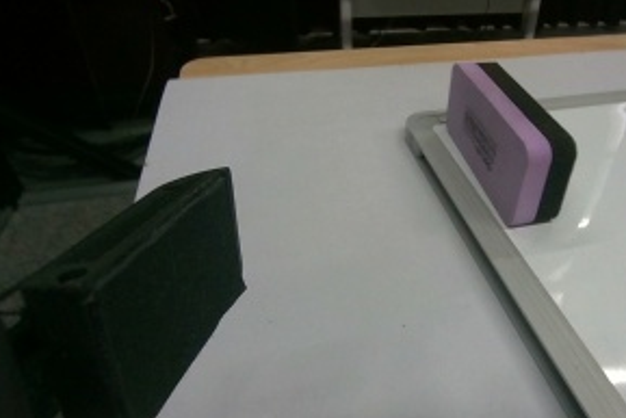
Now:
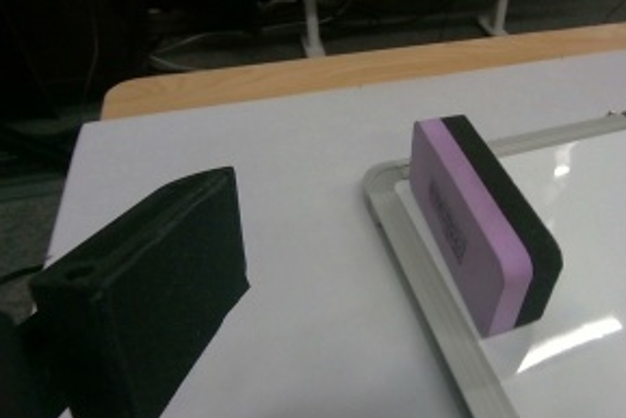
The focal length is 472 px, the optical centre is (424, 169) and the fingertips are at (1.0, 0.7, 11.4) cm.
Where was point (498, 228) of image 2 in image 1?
[524, 126]
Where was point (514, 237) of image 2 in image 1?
[537, 131]
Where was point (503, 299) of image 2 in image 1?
[527, 179]
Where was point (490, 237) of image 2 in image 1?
[517, 130]
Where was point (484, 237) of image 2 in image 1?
[512, 131]
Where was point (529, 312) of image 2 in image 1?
[549, 203]
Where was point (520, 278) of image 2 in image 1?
[542, 158]
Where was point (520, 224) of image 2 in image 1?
[542, 124]
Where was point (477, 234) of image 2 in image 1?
[506, 131]
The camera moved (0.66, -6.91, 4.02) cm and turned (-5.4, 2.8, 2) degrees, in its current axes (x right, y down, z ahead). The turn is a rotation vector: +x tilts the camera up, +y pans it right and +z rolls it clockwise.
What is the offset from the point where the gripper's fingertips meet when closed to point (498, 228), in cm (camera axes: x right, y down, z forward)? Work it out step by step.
Match in image 1: (524, 126)
Lens distortion: small
Corrected for the turn = (524, 126) rotated by (5.4, -2.8, -2) degrees = (499, 78)
Parallax in y = 78 - 228 = -150 px
Pixels from centre = 78 - 169 = -91 px
Depth = (focal length · move down - pixels from centre · move ahead) / parallax = (472 · (-6.91) - (-91) · 4.02) / (-150) = (-3261.52 - (-365.82)) / (-150) = -2895.7 / (-150) = 19.3 cm
Right of the camera = (x - centre x) · depth / focal length = (498 - 424) · 19.3 / 472 = 3.0 cm
Down from the camera = (y - centre y) · depth / focal length = (228 - 169) · 19.3 / 472 = 2.4 cm
From the fingertips = (right, down, depth) - fingertips = (3.0, 2.4, 19.3) - (1.0, 0.7, 11.4) = (2.0, 1.7, 7.9) cm
Between the fingers? no
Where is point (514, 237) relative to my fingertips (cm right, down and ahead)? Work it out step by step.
Match in image 1: (537, 131)
Lens distortion: small
Corrected for the turn = (537, 131) rotated by (5.4, -2.8, -2) degrees = (512, 83)
Parallax in y = 83 - 237 = -154 px
Pixels from centre = 83 - 169 = -86 px
Depth = (focal length · move down - pixels from centre · move ahead) / parallax = (472 · (-6.91) - (-86) · 4.02) / (-154) = (-3261.52 - (-345.72)) / (-154) = -2915.8 / (-154) = 18.9 cm
Right of the camera = (x - centre x) · depth / focal length = (514 - 424) · 18.9 / 472 = 3.6 cm
Down from the camera = (y - centre y) · depth / focal length = (237 - 169) · 18.9 / 472 = 2.7 cm
From the fingertips = (right, down, depth) - fingertips = (3.6, 2.7, 18.9) - (1.0, 0.7, 11.4) = (2.6, 2.0, 7.5) cm
Between the fingers? no
